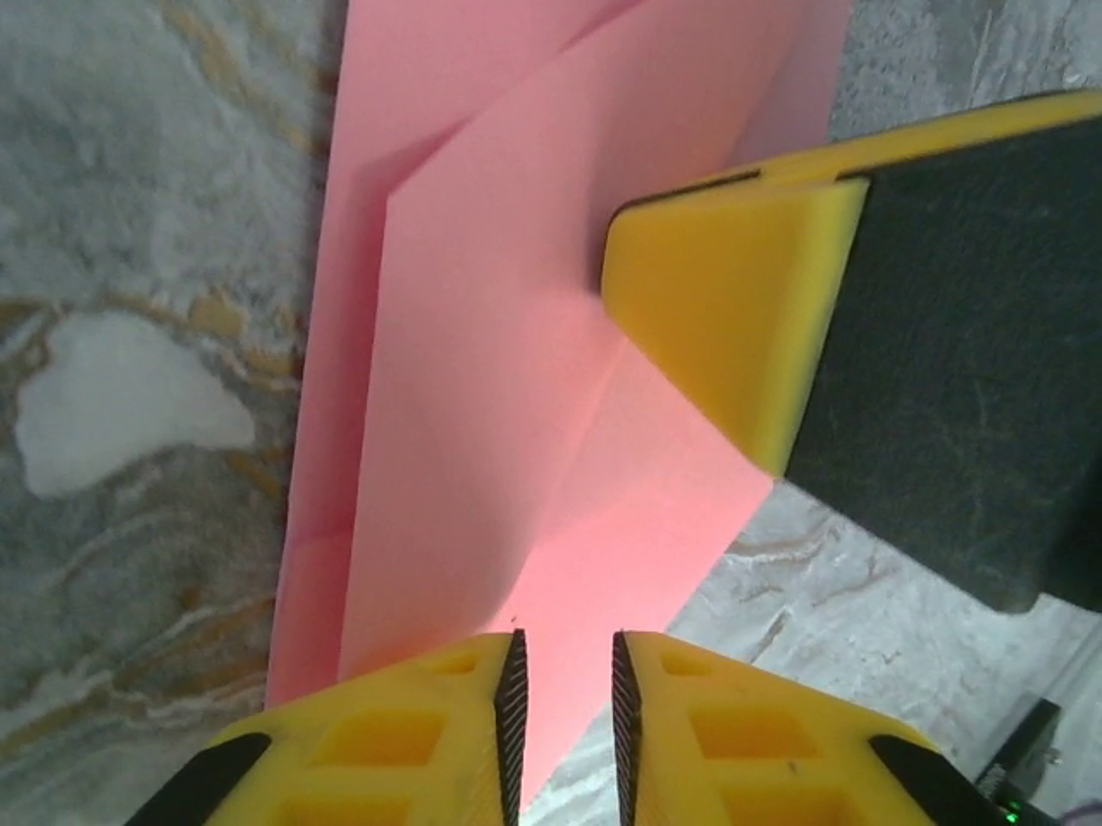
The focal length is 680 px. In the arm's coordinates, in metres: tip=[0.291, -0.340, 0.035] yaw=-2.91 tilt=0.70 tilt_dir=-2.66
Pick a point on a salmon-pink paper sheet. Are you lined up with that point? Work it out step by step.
Salmon-pink paper sheet: at (513, 477)
Spot straight below the gripper: (493, 608)
Offset right in the image ≈ 0.004 m
Offset up in the image ≈ 0.021 m
Image right, in the arm's axes = (cos(yaw), sin(yaw)) = (cos(-2.91), sin(-2.91)) = (-0.973, -0.230)
Image up, in the arm's axes = (-sin(yaw), cos(yaw)) = (0.230, -0.973)
Move = offset right * image right + offset up * image up = 0.004 * (-0.973, -0.230) + 0.021 * (0.230, -0.973) = (0.001, -0.021) m
Goal = tip + move = (0.291, -0.340) + (0.001, -0.021) = (0.292, -0.361) m
Length of the move = sqrt(0.001^2 + (-0.021)^2) = 0.021 m
Lined up (within 0.02 m)? 0.021 >= 0.02, so no
